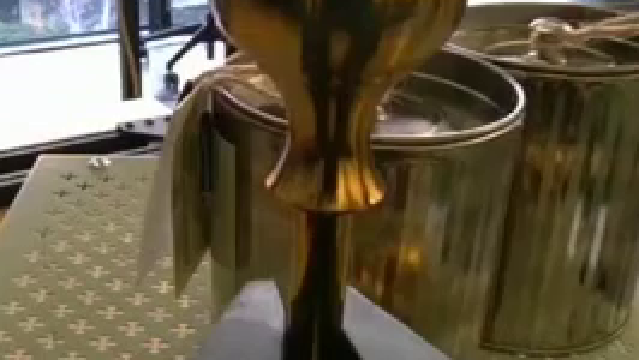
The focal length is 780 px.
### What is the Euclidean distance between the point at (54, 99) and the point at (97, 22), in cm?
74.1

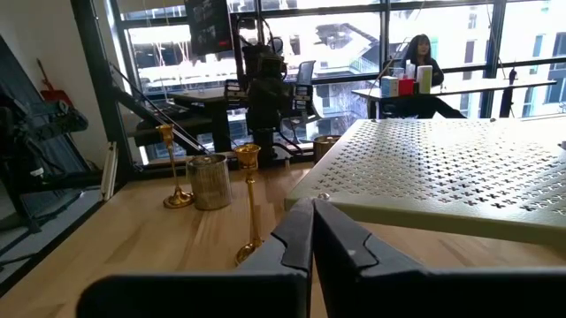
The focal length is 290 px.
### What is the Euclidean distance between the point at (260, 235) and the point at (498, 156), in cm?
33.1

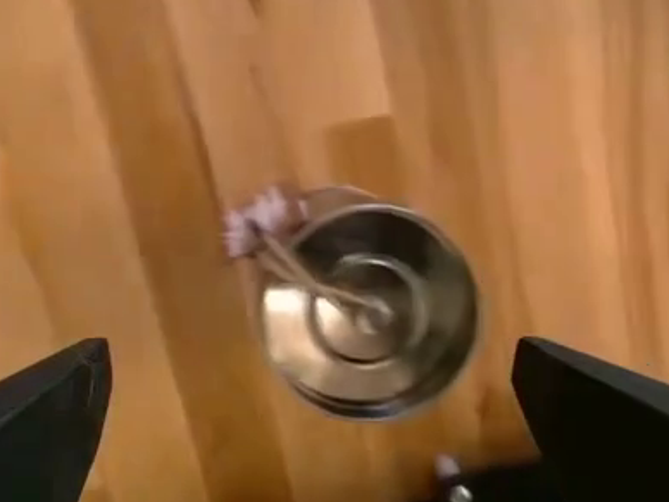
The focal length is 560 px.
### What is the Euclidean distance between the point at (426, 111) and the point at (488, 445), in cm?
17.7

